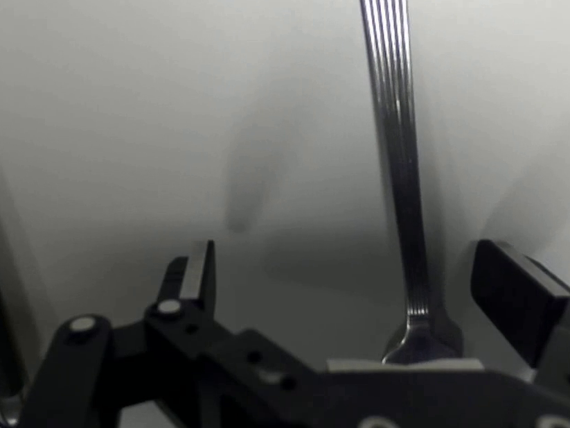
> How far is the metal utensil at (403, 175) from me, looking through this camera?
approximately 0.155 m
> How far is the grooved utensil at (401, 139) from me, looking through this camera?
approximately 0.152 m
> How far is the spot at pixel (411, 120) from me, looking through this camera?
approximately 0.151 m
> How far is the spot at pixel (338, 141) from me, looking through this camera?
approximately 0.154 m
